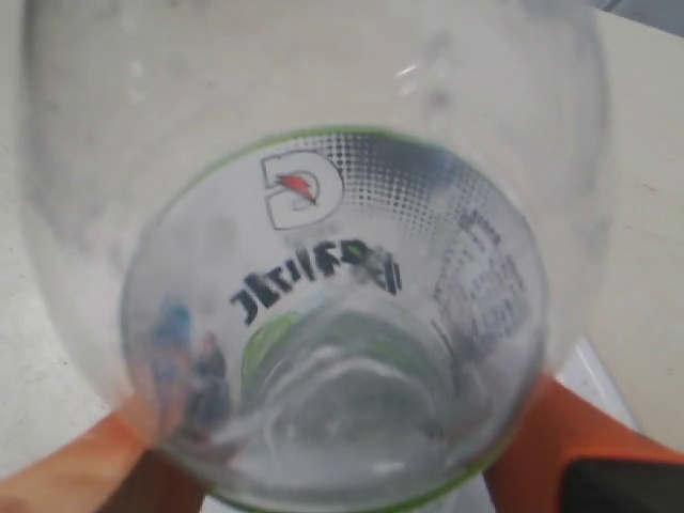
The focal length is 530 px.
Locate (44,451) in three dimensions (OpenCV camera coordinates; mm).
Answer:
(-120, 88, 216)

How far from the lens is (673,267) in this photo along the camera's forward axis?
258mm

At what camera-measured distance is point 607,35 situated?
398 millimetres

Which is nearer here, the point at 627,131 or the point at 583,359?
the point at 583,359

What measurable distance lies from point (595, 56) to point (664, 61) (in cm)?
4.7

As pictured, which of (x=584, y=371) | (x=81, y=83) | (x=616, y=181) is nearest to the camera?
(x=584, y=371)

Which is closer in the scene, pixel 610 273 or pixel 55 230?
pixel 610 273

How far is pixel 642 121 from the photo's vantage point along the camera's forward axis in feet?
1.088

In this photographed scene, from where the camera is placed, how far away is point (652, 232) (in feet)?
0.895

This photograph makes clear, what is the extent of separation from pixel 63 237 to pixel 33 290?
3.8 centimetres

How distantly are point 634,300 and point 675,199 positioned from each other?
3.10 inches

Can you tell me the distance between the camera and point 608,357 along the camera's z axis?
9.00 inches

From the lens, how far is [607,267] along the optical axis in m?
0.260

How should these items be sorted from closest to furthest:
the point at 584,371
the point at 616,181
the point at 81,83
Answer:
1. the point at 584,371
2. the point at 616,181
3. the point at 81,83

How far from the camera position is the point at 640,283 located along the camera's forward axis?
0.828 ft

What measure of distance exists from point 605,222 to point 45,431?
284mm

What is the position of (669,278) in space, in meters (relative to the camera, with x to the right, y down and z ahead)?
(0.157, 0.021, 0.254)

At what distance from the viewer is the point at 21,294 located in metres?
0.271

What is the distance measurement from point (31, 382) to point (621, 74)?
39.6 cm

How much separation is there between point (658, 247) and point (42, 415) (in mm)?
298

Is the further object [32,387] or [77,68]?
[77,68]

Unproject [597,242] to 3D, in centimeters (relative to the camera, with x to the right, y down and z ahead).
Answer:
(13.2, 0.3, 27.3)

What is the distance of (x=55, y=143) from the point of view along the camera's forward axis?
336 mm
